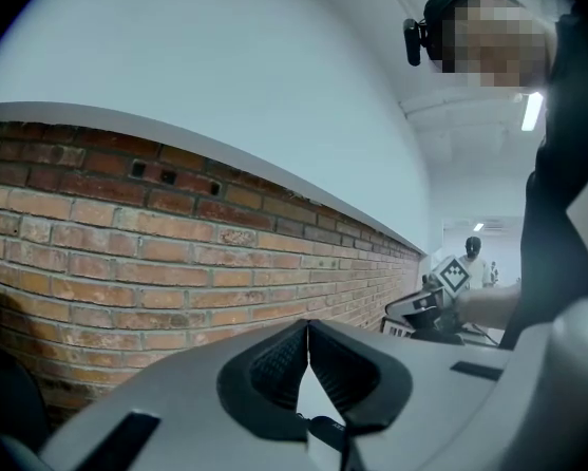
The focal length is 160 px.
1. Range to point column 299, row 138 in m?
roughly 0.390 m
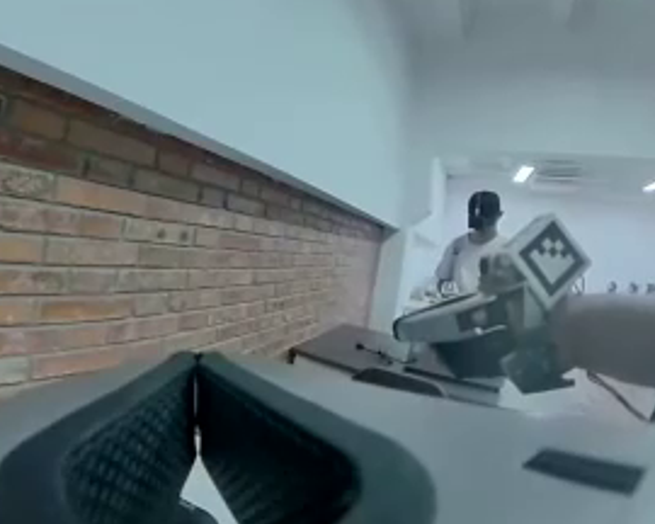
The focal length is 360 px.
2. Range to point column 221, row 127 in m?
roughly 0.736 m
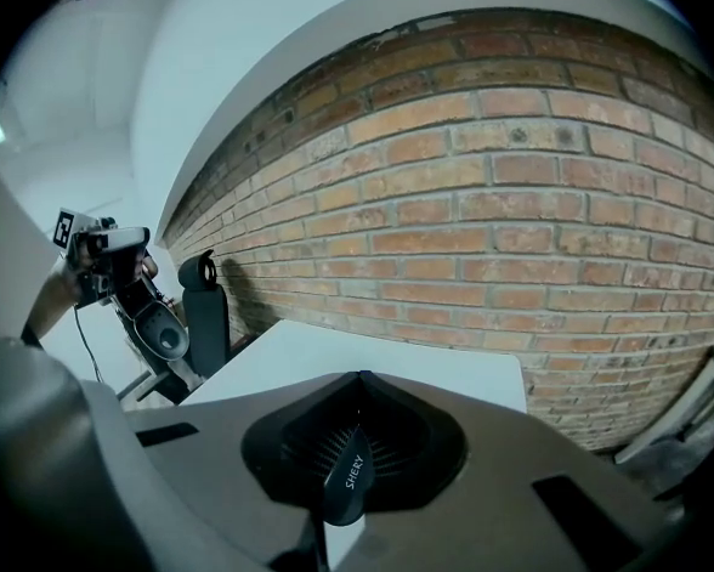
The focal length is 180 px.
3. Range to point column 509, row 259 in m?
roughly 0.278 m
